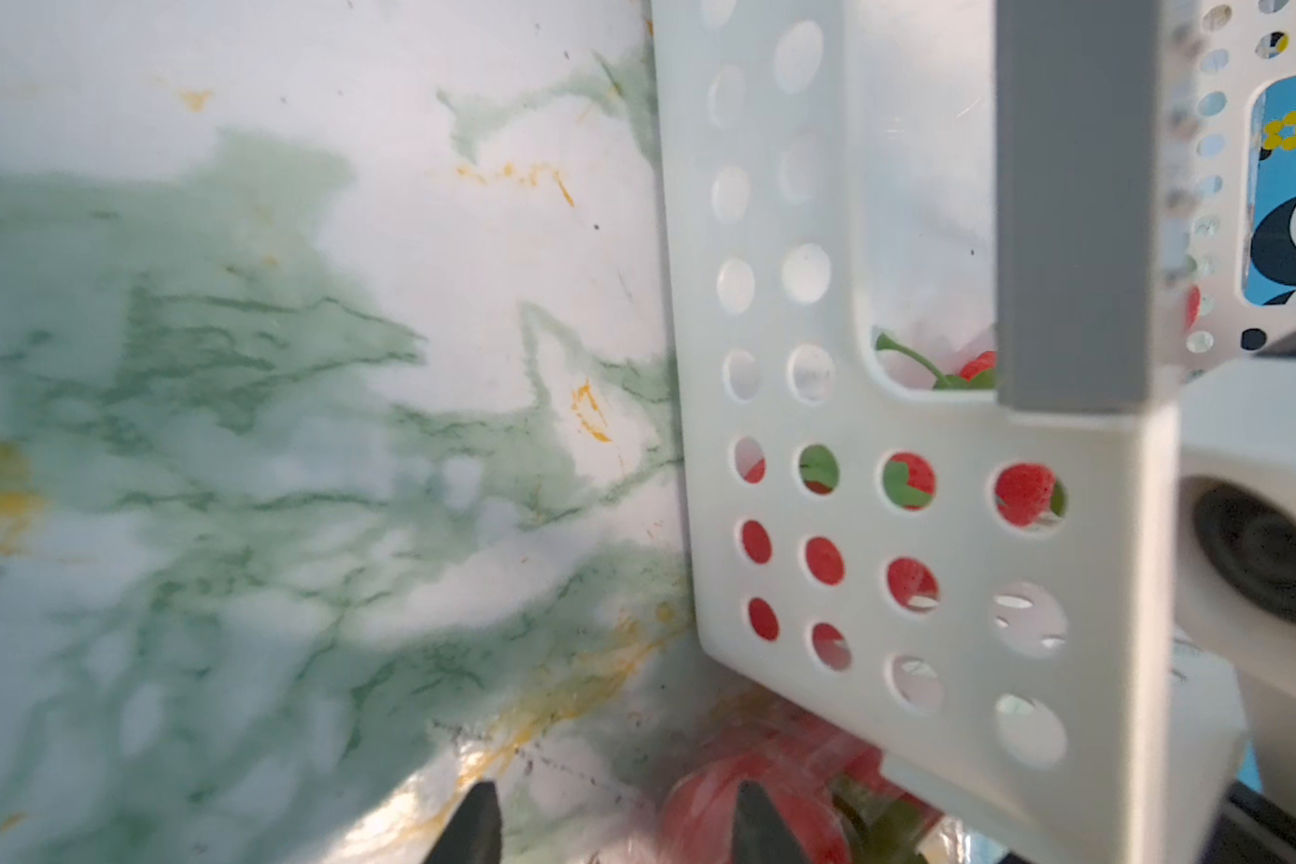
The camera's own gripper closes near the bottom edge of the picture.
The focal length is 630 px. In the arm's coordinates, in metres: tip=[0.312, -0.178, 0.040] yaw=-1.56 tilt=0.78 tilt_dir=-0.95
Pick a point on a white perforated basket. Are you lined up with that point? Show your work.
White perforated basket: pixel (941, 616)
Spot straight below the gripper: (510, 751)
Error right in the image: about 0.038 m
Error up in the image: about 0.030 m
Image right, in the arm's axes = (cos(yaw), sin(yaw)) = (cos(-1.56), sin(-1.56)) = (0.011, -1.000)
Image up, in the arm's axes = (-sin(yaw), cos(yaw)) = (1.000, 0.011)
Move = error right * image right + error up * image up = 0.038 * (0.011, -1.000) + 0.030 * (1.000, 0.011) = (0.030, -0.038) m
New position = tip + move = (0.312, -0.178) + (0.030, -0.038) = (0.342, -0.216) m
Distance to move = sqrt(0.030^2 + (-0.038)^2) = 0.048 m
Lined up (within 0.02 m)? 0.048 >= 0.02, so no
